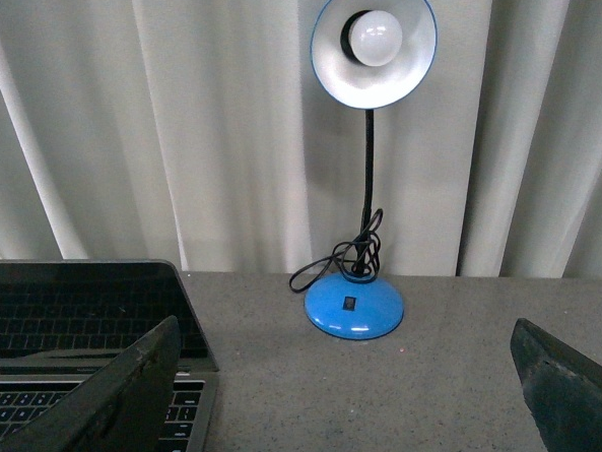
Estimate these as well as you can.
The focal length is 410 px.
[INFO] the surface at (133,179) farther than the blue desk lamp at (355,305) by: 9.5 cm
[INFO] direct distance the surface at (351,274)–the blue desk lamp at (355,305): 5.7 cm
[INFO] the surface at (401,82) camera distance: 38.8 cm
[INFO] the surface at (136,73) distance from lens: 53.5 cm
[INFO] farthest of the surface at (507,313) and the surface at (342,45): The surface at (507,313)
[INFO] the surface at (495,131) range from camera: 52.2 cm
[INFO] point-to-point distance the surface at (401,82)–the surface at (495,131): 20.7 cm
